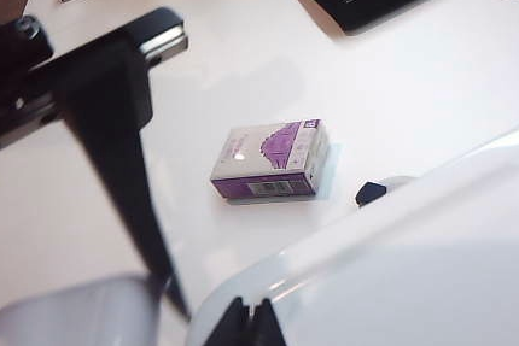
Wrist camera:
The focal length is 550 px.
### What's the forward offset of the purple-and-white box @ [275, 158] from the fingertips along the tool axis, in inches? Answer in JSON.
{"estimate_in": 10}

